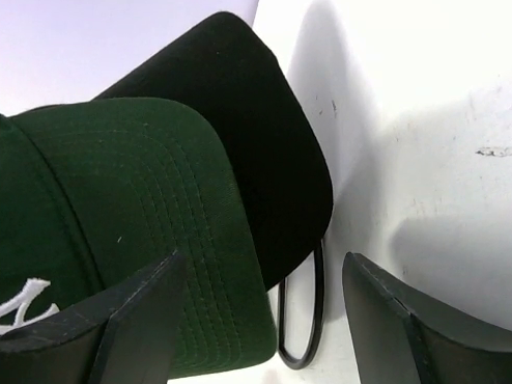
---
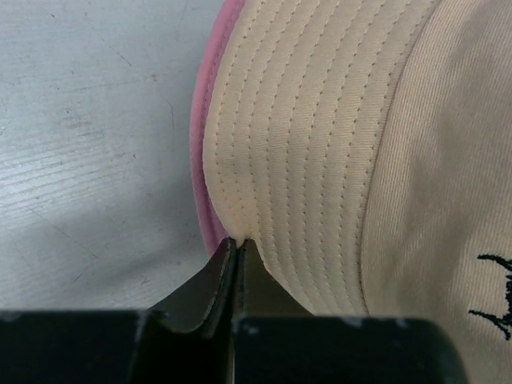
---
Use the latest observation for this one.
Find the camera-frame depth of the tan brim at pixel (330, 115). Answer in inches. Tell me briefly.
Around 5.0 inches.

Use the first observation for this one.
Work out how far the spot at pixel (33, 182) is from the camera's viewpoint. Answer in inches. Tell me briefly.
Roughly 6.1 inches from the viewpoint.

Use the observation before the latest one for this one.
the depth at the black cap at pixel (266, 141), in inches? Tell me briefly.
Its depth is about 7.2 inches.

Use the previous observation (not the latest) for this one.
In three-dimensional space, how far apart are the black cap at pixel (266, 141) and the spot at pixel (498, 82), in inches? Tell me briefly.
3.9 inches or so.

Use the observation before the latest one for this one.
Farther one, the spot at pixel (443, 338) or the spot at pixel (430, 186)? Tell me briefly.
The spot at pixel (430, 186) is further.

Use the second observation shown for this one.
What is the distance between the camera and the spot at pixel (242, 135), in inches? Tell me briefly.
Looks like 5.5 inches.

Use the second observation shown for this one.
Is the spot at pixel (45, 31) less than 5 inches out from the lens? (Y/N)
N

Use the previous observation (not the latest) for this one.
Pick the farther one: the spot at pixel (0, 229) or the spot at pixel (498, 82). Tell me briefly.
The spot at pixel (0, 229), by depth.

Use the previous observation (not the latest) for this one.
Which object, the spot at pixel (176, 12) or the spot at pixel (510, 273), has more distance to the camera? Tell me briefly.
That would be the spot at pixel (176, 12).

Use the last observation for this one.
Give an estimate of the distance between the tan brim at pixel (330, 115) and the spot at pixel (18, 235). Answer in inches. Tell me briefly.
Best guess: 7.0 inches.

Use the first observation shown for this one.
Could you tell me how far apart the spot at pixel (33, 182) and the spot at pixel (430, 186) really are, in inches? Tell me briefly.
Looks like 5.6 inches.

